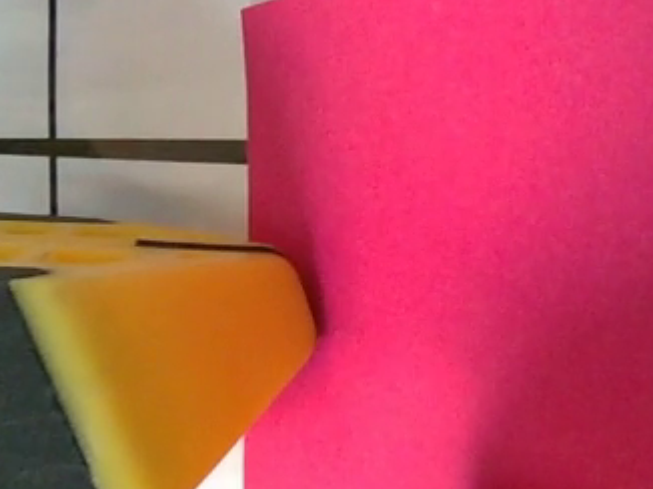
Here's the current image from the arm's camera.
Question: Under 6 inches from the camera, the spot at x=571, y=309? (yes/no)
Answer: Yes.

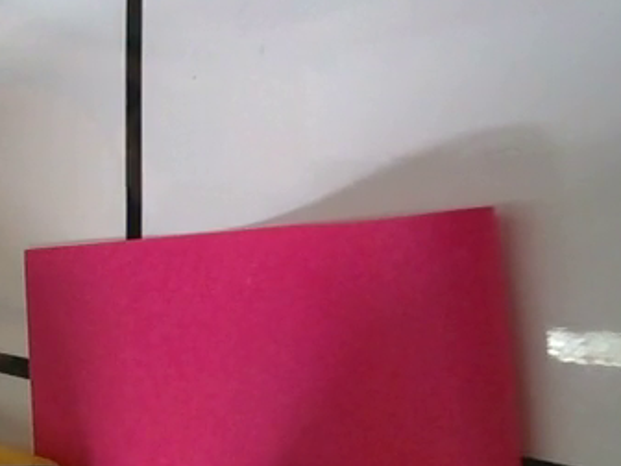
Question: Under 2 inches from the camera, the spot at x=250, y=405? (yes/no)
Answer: No.

